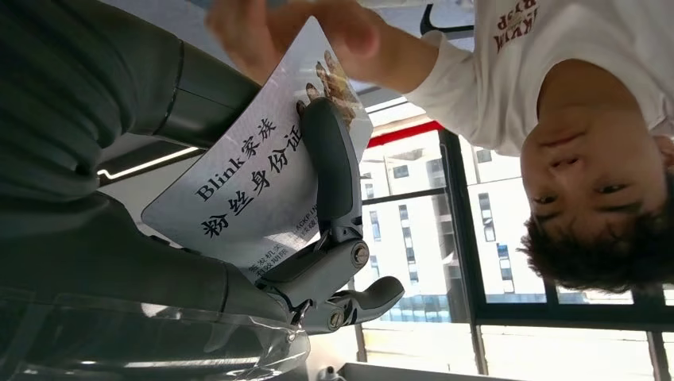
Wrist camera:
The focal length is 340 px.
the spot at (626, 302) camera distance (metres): 2.60
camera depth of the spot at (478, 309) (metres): 3.15
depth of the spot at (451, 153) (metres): 3.22
